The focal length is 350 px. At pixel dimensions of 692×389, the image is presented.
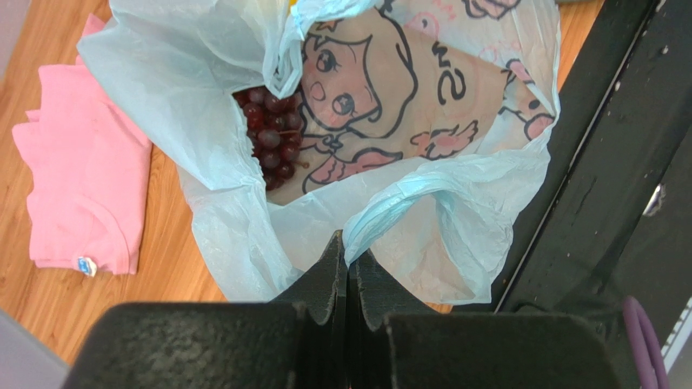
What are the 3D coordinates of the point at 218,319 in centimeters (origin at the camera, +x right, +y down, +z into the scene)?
(-1.3, 1.2, 3.4)

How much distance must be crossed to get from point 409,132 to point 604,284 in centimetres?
21.6

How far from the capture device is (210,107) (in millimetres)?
257

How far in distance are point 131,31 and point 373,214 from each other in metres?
0.240

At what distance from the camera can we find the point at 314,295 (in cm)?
8.4

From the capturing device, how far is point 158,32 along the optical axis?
0.250m

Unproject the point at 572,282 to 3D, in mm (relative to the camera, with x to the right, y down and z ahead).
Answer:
(192, 74, 302)

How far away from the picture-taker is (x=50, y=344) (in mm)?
466

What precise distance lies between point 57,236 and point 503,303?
1.758 ft

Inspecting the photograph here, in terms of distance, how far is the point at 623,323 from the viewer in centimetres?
28.8

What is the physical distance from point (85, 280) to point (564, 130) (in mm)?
585

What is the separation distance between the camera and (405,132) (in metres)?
0.349

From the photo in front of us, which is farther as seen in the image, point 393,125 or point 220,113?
point 393,125

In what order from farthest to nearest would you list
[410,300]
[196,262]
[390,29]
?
[196,262] > [390,29] > [410,300]

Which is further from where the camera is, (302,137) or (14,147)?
(14,147)

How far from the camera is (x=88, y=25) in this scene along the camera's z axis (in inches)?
16.94

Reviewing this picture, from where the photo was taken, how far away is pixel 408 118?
0.349 metres
